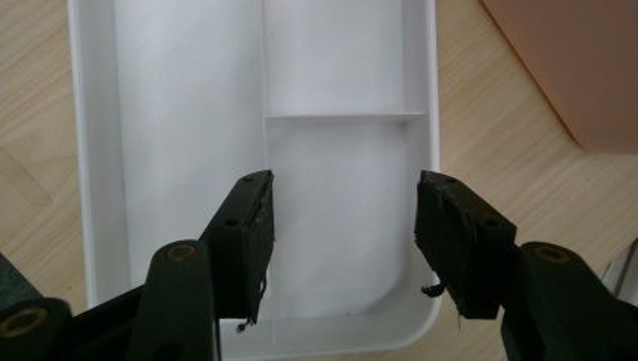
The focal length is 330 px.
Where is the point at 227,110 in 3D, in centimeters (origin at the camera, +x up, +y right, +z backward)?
(3.6, -4.7, -16.9)

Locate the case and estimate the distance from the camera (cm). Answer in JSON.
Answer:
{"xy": [571, 60], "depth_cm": 15.2}

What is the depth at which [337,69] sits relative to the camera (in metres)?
0.173

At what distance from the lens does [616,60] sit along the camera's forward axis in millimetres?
134

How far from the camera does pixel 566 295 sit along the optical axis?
2.26 inches

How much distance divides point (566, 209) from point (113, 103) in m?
0.252

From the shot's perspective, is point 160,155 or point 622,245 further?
point 622,245

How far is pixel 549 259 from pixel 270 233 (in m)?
0.072

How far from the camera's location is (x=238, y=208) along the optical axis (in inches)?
3.26

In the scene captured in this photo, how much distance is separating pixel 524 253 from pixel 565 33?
13.2cm

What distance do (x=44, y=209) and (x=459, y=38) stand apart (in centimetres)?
23.6

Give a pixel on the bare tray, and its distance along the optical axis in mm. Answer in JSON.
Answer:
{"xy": [188, 113], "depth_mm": 167}

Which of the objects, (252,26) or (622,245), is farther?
(622,245)

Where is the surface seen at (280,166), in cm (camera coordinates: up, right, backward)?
(0.8, -2.0, -17.2)

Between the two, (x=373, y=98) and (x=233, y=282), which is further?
(x=373, y=98)

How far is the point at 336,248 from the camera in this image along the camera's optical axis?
0.176m

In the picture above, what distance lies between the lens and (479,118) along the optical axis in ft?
0.593

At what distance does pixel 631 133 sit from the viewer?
0.147 metres

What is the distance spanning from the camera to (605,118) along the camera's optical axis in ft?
0.506
